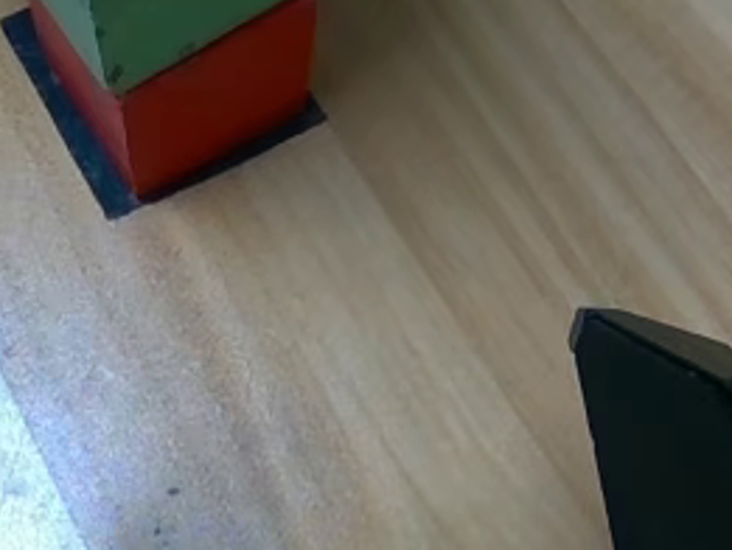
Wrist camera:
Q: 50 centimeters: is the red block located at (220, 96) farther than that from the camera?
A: no
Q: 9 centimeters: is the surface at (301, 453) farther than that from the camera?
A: yes
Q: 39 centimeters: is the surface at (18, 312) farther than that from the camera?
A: no
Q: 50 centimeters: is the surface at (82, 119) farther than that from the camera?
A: no
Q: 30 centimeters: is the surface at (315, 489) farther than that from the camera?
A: no
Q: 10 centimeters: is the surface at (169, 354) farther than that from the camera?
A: yes
